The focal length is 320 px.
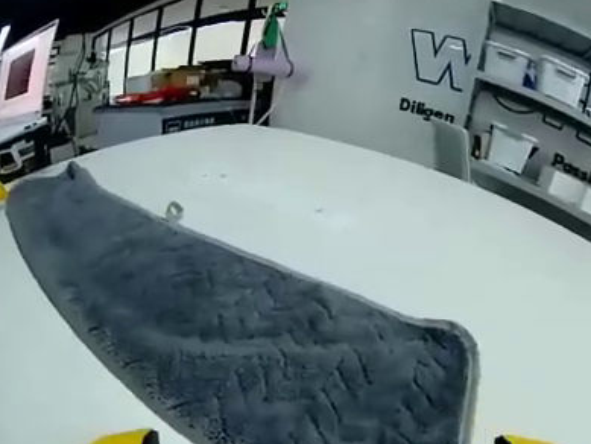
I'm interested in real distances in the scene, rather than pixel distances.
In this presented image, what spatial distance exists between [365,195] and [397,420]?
434mm

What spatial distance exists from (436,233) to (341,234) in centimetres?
15.7

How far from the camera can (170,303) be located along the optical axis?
22.4cm

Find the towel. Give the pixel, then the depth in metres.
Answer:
(251,350), 0.187 metres

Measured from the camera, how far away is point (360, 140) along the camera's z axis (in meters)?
2.560

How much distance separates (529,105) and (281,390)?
8.379ft

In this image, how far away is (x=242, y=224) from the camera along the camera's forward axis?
390 millimetres

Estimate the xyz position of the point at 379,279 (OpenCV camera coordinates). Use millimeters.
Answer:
(84, 56, 308)

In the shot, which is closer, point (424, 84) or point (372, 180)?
point (372, 180)

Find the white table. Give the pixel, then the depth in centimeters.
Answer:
(570, 336), 24.1 centimeters

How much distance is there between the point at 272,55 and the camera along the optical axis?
2.182 meters

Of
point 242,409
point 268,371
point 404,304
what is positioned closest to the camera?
point 242,409

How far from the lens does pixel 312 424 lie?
13.9 cm

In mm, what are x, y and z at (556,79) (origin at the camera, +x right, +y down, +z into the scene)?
(1371, -889, 1189)

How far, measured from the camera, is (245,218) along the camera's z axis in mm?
407

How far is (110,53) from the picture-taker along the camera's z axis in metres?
4.580

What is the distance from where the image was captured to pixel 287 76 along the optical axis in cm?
233.5

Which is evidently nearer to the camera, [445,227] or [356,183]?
[445,227]

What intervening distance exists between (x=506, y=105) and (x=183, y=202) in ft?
7.824
